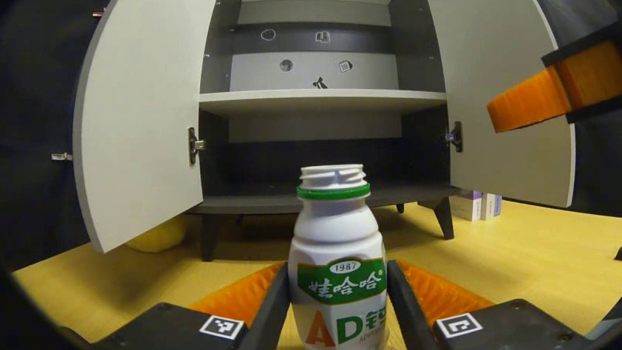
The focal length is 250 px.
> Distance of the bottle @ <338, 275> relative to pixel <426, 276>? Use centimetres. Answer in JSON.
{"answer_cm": 5.2}
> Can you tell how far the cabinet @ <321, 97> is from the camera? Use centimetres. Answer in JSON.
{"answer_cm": 39.2}
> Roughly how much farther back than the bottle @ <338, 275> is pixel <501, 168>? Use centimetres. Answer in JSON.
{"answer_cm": 18.0}
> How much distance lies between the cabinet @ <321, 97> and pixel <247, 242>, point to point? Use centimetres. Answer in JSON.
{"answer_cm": 40.1}
